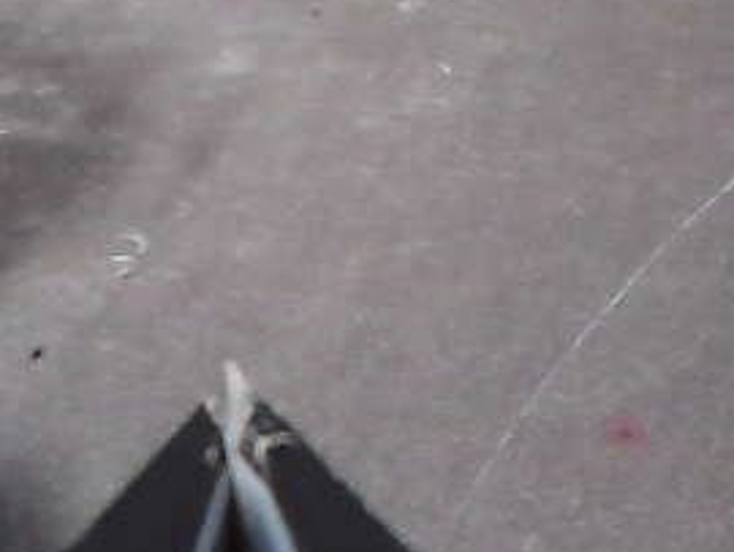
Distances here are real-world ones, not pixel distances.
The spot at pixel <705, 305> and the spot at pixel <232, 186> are 15.6cm apart.
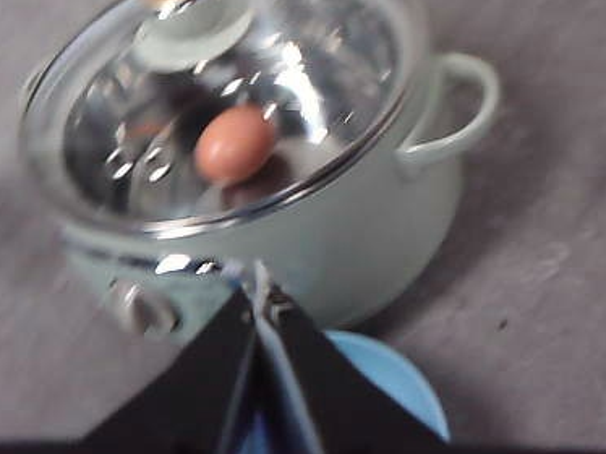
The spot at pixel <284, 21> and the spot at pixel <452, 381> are 23.9cm apart.
